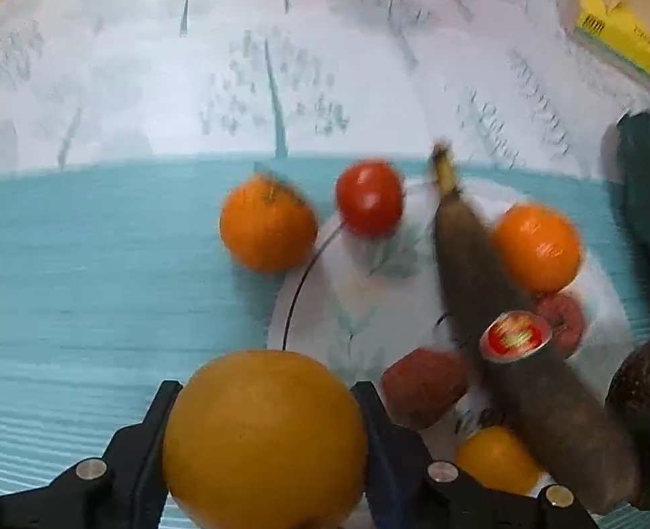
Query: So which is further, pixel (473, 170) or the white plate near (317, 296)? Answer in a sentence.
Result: Between pixel (473, 170) and the white plate near (317, 296), the object deeper in the scene is pixel (473, 170).
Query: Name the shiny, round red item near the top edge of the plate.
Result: It is a tomato.
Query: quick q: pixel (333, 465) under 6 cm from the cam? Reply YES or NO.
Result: NO.
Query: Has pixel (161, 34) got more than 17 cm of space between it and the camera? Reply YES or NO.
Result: YES.
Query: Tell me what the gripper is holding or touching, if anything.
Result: It is holding a large, round, yellow-orange fruit.
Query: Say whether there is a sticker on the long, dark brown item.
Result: Yes, there is.
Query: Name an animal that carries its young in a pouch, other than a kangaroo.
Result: A koala carries its young in a pouch.
